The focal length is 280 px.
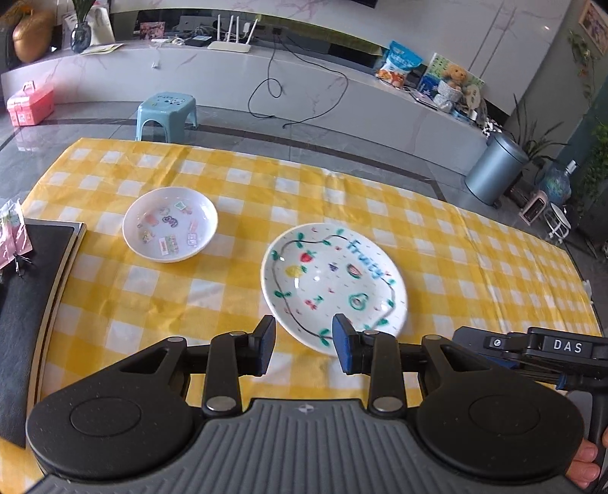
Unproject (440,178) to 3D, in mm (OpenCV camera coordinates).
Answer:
(746, -416, 1397)

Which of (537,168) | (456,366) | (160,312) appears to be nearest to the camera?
(456,366)

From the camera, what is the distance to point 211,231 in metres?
0.263

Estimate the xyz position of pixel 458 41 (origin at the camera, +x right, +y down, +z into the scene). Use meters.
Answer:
(0.860, -1.187, 1.070)

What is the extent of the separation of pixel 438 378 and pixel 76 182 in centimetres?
39.5

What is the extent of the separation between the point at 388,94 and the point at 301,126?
0.464m

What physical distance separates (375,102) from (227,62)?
2.393ft

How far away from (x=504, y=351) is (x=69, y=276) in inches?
14.19

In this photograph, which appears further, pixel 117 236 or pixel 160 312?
pixel 117 236

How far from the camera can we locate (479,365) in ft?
0.235

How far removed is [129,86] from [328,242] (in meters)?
1.431

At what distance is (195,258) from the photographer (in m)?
0.252

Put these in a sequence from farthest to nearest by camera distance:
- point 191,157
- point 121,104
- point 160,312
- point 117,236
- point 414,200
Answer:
point 121,104 > point 414,200 > point 191,157 > point 117,236 > point 160,312

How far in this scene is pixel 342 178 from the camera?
0.395m

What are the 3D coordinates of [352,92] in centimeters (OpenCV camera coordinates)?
(22.4, -76.7, 118.0)

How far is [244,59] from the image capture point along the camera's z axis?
1.033 m

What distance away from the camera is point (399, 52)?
116.5 centimetres

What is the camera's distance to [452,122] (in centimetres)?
127.4

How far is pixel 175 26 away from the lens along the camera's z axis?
3.340ft

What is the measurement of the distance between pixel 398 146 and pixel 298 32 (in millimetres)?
823

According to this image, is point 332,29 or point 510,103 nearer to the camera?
point 332,29

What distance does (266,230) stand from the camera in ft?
0.969

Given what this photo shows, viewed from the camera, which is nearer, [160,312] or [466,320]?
[160,312]
